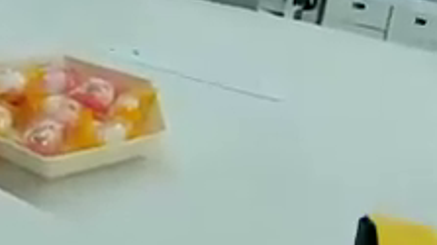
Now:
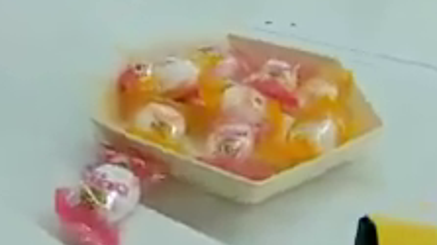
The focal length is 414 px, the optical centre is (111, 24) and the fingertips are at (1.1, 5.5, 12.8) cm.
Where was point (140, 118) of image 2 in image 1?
out of view
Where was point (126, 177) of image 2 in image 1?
out of view
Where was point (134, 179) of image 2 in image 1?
out of view
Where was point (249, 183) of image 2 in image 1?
[41, 159]
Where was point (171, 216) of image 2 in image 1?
out of view
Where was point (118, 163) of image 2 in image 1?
out of view
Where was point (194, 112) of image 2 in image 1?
[22, 111]
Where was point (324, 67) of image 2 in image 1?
[135, 86]
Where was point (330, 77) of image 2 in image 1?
[136, 93]
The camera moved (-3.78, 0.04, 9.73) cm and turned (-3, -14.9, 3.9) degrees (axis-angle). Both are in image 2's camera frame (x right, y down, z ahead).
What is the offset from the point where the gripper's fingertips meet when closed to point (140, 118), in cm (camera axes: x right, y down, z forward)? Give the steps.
In image 1: out of view, so can't triangulate
Depth by eye ≈ 26.9 cm
Right of the camera ≈ 1.9 cm
Down from the camera ≈ 6.3 cm
Offset = (right, down, depth) - fingertips = (1.9, 6.3, 26.9) - (1.1, 5.5, 12.8) = (0.8, 0.8, 14.1) cm
Between the fingers? no
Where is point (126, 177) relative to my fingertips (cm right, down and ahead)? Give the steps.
In image 1: out of view, so can't triangulate
Depth by eye ≈ 22.1 cm
Right of the camera ≈ 0.9 cm
Down from the camera ≈ 8.6 cm
Offset = (right, down, depth) - fingertips = (0.9, 8.6, 22.1) - (1.1, 5.5, 12.8) = (-0.2, 3.1, 9.3) cm
Between the fingers? no
